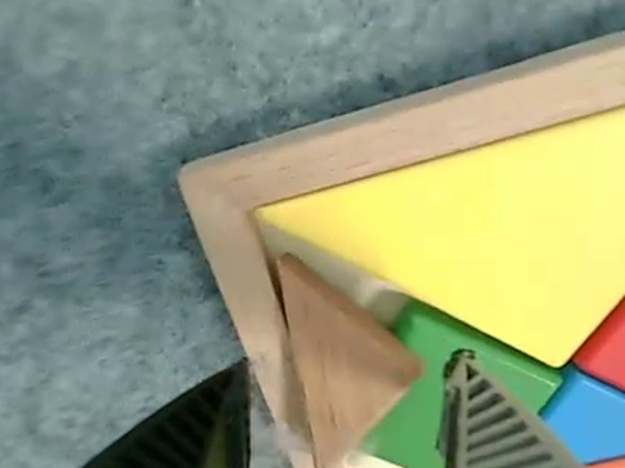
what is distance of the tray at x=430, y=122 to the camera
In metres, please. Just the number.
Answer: 0.119
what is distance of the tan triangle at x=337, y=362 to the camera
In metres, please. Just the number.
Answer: 0.130
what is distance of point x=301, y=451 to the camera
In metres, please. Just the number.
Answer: 0.150
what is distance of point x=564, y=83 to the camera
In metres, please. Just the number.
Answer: 0.116
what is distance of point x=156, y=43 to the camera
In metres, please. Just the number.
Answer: 0.123
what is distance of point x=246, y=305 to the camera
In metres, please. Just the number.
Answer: 0.134
